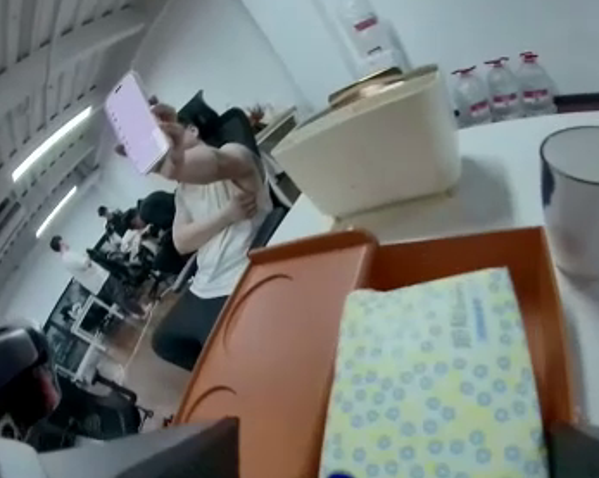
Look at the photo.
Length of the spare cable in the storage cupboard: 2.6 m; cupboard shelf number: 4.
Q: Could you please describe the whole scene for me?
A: A tilted view shows a white table holding an orange-brown tray with a patterned soft pack in it, next to a cream container and a cup. Behind it, a person in a light sleeveless top holds up a phone, and more people and equipment are further back in the room. Large clear bottles with red caps stand by the wall.
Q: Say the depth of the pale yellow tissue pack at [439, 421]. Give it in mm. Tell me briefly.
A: Roughly 63 mm.
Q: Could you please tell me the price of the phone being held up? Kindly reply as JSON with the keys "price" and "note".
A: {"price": null, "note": "The price can't be told from the photo."}
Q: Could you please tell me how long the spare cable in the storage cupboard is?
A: The spare cable is 2.6 m long.
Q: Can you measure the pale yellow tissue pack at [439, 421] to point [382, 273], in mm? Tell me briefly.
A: The distance is about 145 mm.
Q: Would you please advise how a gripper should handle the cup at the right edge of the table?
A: Grip gently and keep it upright.
